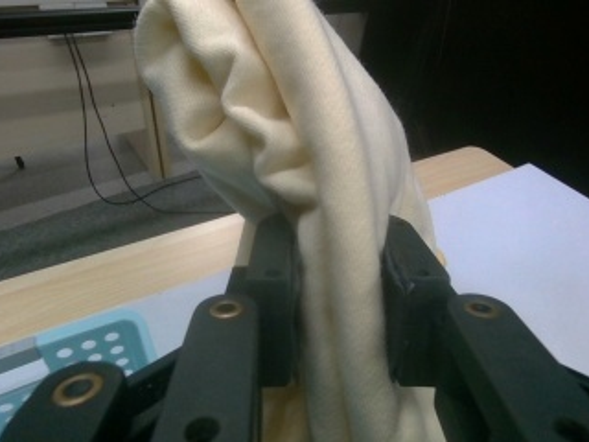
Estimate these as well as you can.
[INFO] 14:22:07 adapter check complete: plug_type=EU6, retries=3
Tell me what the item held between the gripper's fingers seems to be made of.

It seems to be made of soft, woven or knitted fabric.

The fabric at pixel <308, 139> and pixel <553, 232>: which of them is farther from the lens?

Pixel <553, 232>

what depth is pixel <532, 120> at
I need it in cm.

113.9 cm

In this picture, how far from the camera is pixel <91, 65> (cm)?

119.7 cm

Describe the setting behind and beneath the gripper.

It looks like an indoor room with a light wood-edged table, a grey floor and some dark cables.

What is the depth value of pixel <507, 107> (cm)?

120.6 cm

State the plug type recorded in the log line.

The recorded plug type is EU6.

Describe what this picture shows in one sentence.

A black two-fingered gripper holds up a bunched, cream-coloured cloth above a table, with a teal perforated item at the lower left and dark cables in the background.

